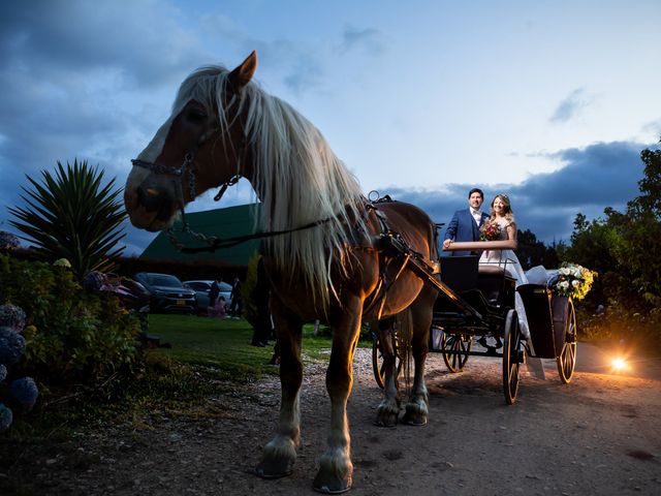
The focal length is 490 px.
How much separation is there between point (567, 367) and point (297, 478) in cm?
492

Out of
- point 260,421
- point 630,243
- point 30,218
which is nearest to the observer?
point 260,421

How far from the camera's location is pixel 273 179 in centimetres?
298

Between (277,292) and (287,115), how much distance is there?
3.71 feet

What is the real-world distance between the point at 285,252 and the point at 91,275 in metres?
2.78

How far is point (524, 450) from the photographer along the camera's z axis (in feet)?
12.6

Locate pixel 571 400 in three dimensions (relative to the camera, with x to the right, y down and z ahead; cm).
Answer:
(275, 174, 558)

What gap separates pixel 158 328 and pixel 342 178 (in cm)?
943

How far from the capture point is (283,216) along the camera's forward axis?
2.98 meters

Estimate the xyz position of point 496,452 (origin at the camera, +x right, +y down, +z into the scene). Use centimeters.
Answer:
(128, 157, 377)

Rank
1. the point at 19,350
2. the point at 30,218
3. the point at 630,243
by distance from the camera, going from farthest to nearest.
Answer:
the point at 630,243 → the point at 30,218 → the point at 19,350

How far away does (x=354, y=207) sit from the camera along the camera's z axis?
3.29 meters

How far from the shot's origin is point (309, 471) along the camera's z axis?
10.8 ft

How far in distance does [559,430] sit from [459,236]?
9.20ft

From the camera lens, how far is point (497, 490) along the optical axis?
121 inches

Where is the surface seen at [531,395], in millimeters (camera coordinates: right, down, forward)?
(2413, 1768, 5871)

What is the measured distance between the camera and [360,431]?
425cm

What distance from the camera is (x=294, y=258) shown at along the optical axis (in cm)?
298

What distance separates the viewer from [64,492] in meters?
2.79

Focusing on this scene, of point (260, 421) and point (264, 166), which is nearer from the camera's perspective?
point (264, 166)

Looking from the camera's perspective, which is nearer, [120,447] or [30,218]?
[120,447]

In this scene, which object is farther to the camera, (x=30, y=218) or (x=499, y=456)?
(x=30, y=218)

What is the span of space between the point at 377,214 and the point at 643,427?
10.8ft
